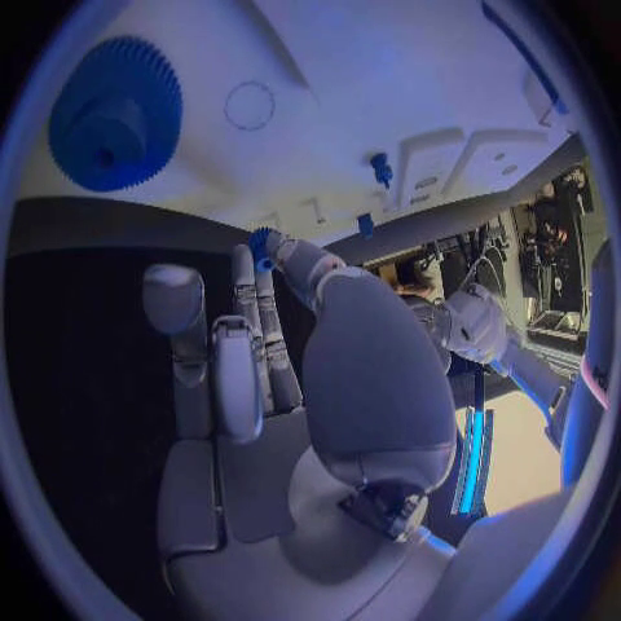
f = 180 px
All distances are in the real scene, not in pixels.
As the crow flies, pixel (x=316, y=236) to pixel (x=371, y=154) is 15 cm.
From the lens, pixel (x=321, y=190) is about 15 cm away.
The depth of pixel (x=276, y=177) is 11 cm.
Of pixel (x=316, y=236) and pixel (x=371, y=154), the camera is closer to pixel (x=371, y=154).
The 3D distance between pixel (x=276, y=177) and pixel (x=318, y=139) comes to 4 cm.
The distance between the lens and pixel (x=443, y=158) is 10 cm.
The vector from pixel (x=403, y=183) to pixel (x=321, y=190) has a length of 8 cm.
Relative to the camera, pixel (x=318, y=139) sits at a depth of 9 cm.
